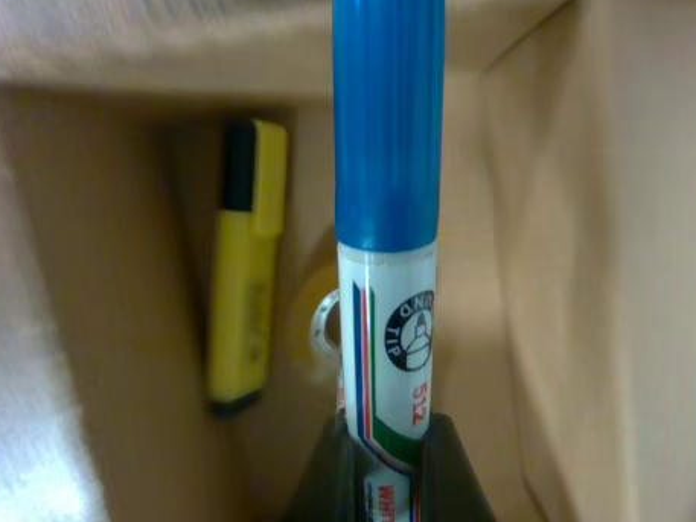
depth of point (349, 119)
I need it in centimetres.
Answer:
6.3 centimetres.
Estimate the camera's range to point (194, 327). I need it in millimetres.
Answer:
216 millimetres.
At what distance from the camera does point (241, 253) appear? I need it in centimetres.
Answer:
20.0 centimetres.
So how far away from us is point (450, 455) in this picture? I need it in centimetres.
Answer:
7.3 centimetres.
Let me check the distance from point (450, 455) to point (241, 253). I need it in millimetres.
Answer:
142 millimetres.
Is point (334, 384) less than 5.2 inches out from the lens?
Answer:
No.
